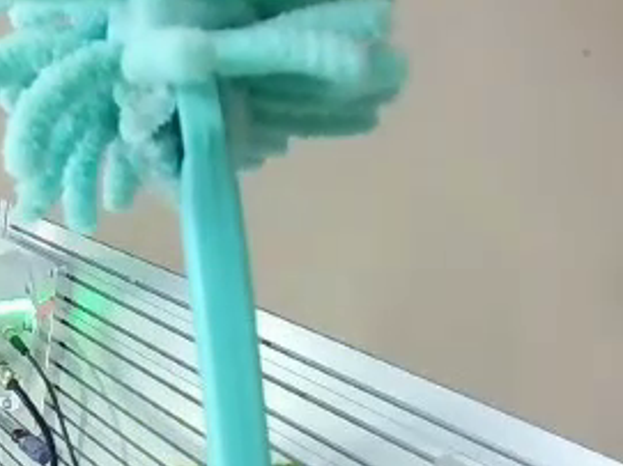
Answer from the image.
[request] What's the z-distance of pixel 410,400 from the camera? Report lengths in centimetres. Round it.
[reply] 61 centimeters
[request] How much further from the lens than pixel 587,301 is pixel 118,294? Report lengths in centimetres. Round it.
[reply] 51 centimeters
[request] What distance separates pixel 587,301 from pixel 178,40? Report lengths in centimetres. Round it.
[reply] 32 centimeters
[request] What's the camera depth reading for pixel 145,237? Report lengths in centimetres. Round it.
[reply] 64 centimeters
